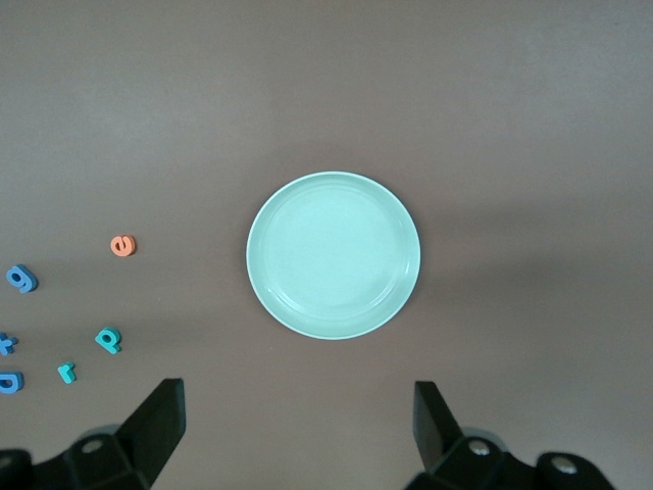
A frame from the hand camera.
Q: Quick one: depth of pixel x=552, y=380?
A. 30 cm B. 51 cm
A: B
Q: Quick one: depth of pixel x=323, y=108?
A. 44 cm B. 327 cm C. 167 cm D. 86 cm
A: A
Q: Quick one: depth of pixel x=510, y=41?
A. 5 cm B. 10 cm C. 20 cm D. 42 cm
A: D
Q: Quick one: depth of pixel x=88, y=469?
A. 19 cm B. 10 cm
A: B
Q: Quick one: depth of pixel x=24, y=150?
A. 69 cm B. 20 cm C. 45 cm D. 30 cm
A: C
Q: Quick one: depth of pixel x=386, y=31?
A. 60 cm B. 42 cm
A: B
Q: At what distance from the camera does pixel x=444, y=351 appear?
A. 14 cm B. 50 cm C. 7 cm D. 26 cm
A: B
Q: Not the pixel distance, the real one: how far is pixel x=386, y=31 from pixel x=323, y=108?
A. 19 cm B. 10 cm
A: B
